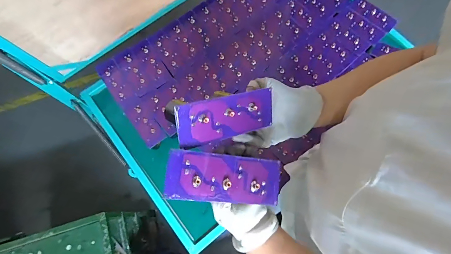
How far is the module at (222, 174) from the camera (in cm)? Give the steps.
Edge pixels: (166, 173), (279, 183)
Real size ≈ 13.2 cm
Apparent size = √((279 − 166)² + (183 − 173)²) = 113 px
Focal length ≈ 260 px
Distance = focal length × real size / apparent size = 260 × 13.2 / 113 = 30.4 cm
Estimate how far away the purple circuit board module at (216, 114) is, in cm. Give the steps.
Edge pixels: (176, 128), (271, 109)
Real size ≈ 12.1 cm
Apparent size = √((271 − 176)² + (128 − 109)²) = 97 px
Distance = focal length × real size / apparent size = 260 × 12.1 / 97 = 32.4 cm
